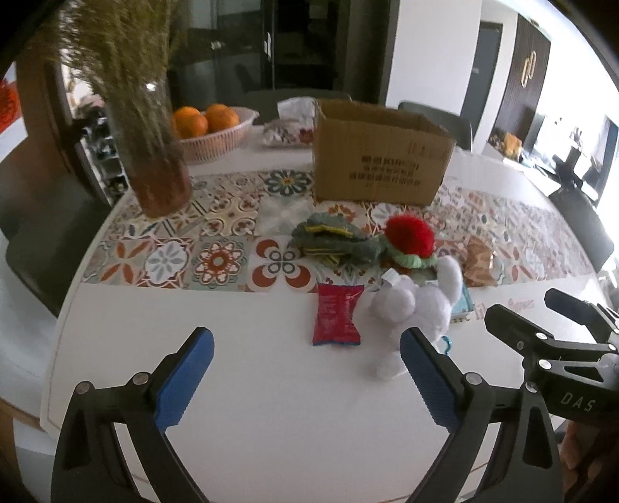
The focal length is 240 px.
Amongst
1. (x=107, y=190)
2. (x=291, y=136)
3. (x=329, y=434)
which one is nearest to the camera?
(x=329, y=434)

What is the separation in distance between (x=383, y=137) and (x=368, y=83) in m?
1.507

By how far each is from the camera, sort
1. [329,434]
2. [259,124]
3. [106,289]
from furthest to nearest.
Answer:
1. [259,124]
2. [106,289]
3. [329,434]

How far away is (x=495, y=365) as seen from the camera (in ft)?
0.760

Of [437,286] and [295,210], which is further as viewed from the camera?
[295,210]

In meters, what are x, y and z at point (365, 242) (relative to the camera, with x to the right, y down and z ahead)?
(0.076, -0.027, 0.299)

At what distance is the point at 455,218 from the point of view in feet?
1.354

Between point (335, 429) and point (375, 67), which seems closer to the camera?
point (335, 429)

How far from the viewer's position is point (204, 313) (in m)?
0.277

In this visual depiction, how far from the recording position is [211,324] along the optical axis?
0.268 m

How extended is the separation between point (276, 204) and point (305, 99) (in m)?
0.322

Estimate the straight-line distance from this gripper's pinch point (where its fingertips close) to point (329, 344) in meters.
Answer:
0.145

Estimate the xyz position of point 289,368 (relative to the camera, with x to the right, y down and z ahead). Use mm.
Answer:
(-18, 115, 242)

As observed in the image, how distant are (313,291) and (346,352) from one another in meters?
0.089

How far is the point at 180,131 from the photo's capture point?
0.432 m

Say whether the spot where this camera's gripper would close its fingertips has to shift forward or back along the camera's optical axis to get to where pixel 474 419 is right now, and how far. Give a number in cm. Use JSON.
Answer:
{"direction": "back", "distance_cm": 8.4}

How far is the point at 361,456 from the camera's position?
0.592 ft

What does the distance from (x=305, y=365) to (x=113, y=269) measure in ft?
1.157

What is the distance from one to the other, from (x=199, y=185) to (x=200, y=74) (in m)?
1.386

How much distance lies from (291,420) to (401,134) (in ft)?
1.324

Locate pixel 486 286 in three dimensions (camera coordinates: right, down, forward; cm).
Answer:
(29.9, 4.0, 31.3)

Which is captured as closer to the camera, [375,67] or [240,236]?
[240,236]

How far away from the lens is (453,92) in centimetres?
108.7

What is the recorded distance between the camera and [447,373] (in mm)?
70

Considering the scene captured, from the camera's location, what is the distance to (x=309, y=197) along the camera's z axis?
42.3 cm

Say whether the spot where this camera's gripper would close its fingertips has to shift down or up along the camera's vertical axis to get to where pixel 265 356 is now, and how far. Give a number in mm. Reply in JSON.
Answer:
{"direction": "down", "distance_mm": 69}

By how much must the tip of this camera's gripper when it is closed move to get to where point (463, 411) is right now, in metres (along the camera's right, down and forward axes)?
(0.052, 0.014, -0.077)
